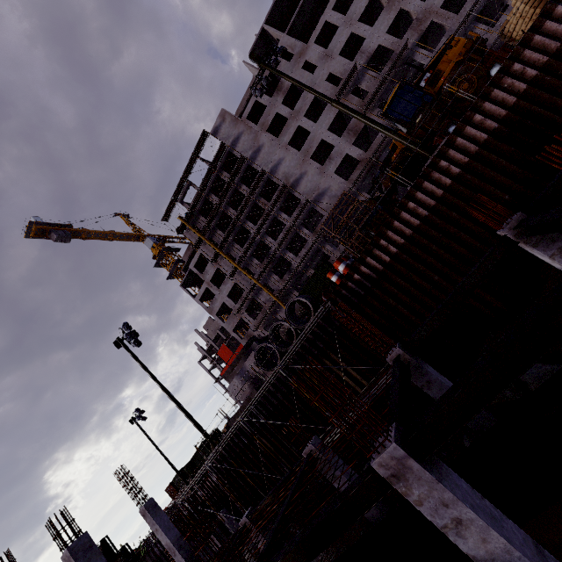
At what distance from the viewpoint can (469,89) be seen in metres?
13.2

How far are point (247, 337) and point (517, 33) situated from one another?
40835 mm

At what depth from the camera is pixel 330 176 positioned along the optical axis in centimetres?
3719

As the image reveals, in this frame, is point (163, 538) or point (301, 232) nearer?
point (163, 538)

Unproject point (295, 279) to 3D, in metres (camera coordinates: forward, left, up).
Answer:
(40.38, -2.08, 0.19)

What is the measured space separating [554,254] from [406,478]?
7028mm

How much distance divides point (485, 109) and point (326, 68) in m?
32.5

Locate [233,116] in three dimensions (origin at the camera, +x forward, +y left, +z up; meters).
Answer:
(42.09, 7.17, 24.66)

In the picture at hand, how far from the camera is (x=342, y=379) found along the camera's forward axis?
14.5 metres

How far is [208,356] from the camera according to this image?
256 feet

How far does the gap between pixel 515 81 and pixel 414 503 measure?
14516 mm

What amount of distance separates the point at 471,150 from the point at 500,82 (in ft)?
8.52

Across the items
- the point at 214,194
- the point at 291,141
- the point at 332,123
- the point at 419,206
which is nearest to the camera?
the point at 419,206

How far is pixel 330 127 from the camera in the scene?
38.3 m

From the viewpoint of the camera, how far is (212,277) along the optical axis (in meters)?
47.6

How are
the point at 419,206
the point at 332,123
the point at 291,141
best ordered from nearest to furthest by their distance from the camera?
the point at 419,206
the point at 332,123
the point at 291,141

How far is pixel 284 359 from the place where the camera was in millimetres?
14898

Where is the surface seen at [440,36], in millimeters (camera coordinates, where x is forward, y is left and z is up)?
(33562, -19036, 29210)

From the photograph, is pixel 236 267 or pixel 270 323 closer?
pixel 236 267

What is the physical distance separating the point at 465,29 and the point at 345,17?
1394 centimetres

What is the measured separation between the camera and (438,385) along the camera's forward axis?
28.4 ft

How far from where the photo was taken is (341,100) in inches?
1412

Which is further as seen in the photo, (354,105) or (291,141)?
(291,141)
